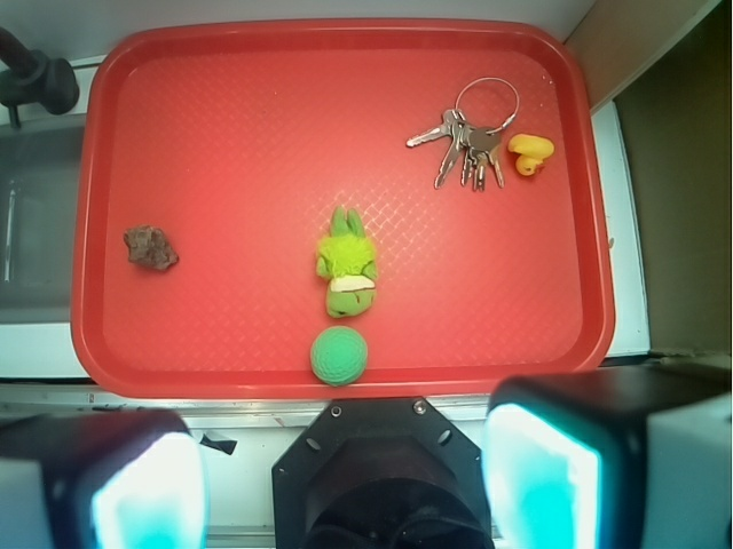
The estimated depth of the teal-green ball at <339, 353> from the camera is 26cm.
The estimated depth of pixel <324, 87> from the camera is 30cm.
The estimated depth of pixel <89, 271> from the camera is 28cm.
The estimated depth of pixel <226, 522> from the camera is 27cm.
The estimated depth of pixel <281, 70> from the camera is 30cm.
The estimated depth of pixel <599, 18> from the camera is 26cm.
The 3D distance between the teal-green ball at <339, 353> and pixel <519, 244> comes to 16cm.
